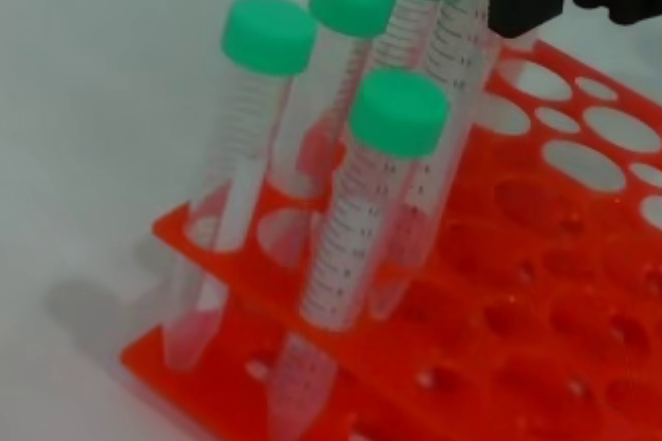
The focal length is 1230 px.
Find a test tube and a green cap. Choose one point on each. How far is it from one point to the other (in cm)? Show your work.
Test tube: pixel (397, 114), depth ≈ 26.2 cm
Green cap: pixel (268, 39), depth ≈ 27.6 cm
Difference across the image ≈ 3.3 cm
Depth difference = 27.6 - 26.2 = 1.4 cm
Total distance = sqrt(difference across the image^2 + depth difference^2) = sqrt(3.3^2 + 1.4^2) = 3.6 cm
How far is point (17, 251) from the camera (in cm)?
36.7
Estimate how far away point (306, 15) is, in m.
0.29
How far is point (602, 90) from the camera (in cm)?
45.9
